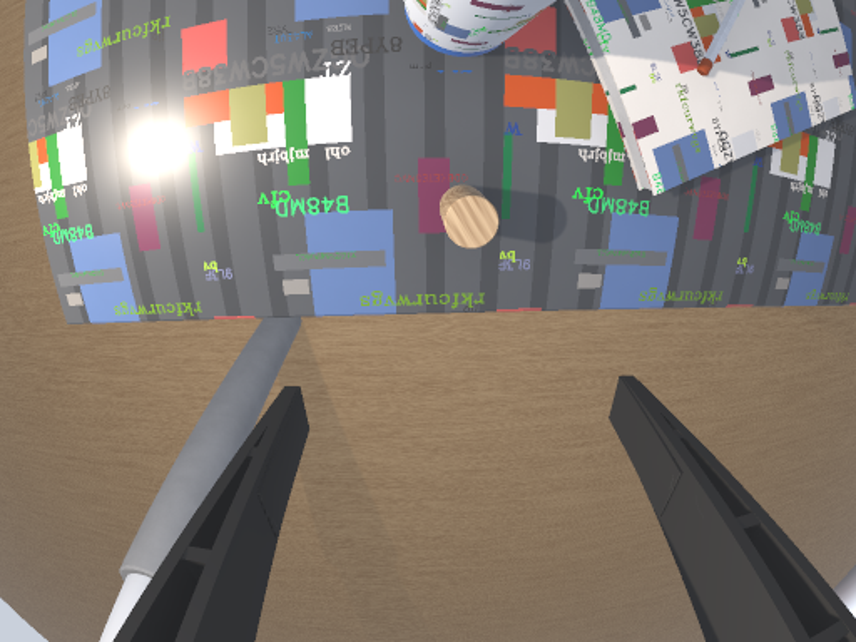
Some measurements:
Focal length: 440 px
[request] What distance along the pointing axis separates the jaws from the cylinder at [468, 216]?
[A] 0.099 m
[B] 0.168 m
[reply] [A]
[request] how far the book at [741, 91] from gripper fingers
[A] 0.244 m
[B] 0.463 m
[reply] [A]
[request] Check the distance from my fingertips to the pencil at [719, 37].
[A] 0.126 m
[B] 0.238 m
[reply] [B]
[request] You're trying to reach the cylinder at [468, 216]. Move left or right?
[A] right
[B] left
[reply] [A]
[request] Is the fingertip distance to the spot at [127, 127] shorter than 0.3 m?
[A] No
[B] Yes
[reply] [B]
